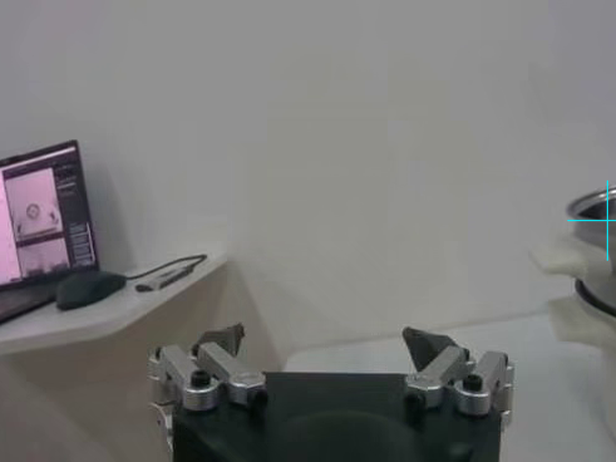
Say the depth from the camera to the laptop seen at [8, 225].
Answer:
~77.9 centimetres
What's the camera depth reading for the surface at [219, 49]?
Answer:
~71.7 centimetres
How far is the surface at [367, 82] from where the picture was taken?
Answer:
~67.7 centimetres
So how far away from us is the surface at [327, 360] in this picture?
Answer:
~69.4 centimetres
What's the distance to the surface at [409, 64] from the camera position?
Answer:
~66.0 centimetres
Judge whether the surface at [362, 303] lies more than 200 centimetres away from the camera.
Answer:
no
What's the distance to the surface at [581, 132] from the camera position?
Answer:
~62.6 centimetres
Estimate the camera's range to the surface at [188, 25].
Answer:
~72.1 centimetres
